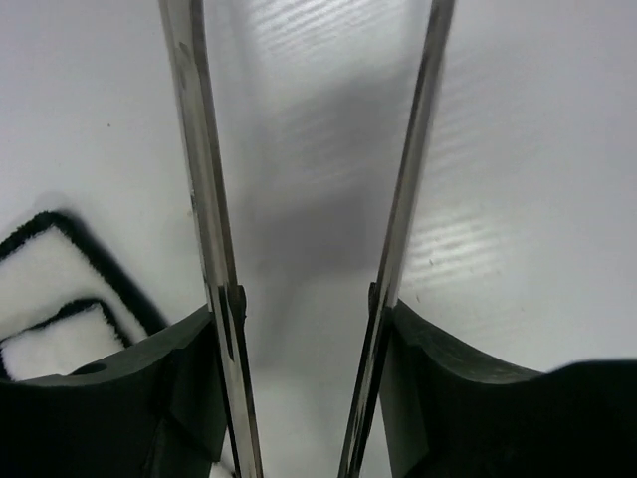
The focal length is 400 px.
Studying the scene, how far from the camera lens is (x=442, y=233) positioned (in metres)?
0.16

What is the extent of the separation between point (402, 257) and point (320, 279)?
3.6 cm

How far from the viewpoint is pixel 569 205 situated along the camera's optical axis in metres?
0.15

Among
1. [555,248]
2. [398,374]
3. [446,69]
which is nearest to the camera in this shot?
[398,374]

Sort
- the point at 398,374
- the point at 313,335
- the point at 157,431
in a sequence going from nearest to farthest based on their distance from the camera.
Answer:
the point at 157,431
the point at 398,374
the point at 313,335

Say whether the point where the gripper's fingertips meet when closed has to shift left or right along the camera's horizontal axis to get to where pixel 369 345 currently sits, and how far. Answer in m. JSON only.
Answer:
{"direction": "right", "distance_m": 0.027}

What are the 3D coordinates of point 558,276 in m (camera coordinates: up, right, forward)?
(-0.014, 0.099, 0.163)

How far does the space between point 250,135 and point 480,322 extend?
12.6 centimetres

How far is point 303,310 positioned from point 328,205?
5.0 centimetres

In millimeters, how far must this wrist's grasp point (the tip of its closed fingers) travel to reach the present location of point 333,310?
31

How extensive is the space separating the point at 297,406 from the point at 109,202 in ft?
0.43

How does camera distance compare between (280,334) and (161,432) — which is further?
(280,334)

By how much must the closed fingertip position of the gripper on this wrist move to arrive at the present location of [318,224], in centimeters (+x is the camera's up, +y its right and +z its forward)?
(2.6, 0.5, 1.1)

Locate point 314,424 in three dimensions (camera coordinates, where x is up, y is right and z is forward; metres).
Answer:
(-0.095, -0.003, 0.204)

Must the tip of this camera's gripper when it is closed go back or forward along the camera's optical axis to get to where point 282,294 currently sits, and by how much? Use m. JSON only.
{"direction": "forward", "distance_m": 0.025}

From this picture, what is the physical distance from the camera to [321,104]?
141mm

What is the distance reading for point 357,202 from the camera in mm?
155

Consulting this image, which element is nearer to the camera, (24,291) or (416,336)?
(416,336)

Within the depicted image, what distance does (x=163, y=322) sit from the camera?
0.18m

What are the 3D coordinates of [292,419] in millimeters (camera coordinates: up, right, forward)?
(-93, -15, 204)

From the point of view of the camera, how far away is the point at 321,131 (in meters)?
0.15

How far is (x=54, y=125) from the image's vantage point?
0.496ft

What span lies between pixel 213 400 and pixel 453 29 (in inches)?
5.28

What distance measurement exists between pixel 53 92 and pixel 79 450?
14.5 cm

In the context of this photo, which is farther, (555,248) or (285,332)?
(285,332)

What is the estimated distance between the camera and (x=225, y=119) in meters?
0.15

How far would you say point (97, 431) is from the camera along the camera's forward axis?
0.05 m
